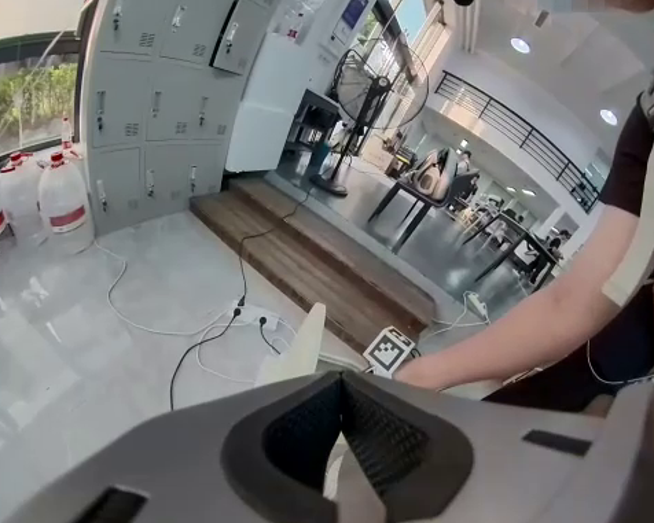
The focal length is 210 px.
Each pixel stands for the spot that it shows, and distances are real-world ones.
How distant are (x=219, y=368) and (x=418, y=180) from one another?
170.1 cm

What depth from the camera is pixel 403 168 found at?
178.30 inches

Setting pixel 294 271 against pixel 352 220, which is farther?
pixel 352 220

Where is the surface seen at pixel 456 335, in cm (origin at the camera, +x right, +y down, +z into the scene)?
(103.0, 58.4, 142.8)

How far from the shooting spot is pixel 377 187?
295.1 cm

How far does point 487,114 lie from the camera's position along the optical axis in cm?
405.5

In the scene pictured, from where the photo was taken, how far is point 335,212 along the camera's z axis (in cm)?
160.6

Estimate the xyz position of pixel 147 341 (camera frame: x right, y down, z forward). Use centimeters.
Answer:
(-73.4, 31.4, 67.0)

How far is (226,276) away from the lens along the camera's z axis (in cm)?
108.6

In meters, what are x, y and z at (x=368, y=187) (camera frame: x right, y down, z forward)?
(0.563, -1.015, 2.732)

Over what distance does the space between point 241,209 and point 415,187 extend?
1.312 meters

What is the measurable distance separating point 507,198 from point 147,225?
7.405 metres

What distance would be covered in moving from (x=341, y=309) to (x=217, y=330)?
0.633 m

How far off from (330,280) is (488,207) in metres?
3.755

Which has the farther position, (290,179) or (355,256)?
(290,179)

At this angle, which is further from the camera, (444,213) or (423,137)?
(423,137)

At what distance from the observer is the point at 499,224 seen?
3289 millimetres

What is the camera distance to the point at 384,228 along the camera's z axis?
5.881 ft

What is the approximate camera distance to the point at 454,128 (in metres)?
4.735

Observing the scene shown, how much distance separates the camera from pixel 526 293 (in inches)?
113.35

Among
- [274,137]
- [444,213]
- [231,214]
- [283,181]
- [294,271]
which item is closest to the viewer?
[294,271]

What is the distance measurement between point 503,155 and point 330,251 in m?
6.310

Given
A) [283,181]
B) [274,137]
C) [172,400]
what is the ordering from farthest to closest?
[283,181] → [274,137] → [172,400]
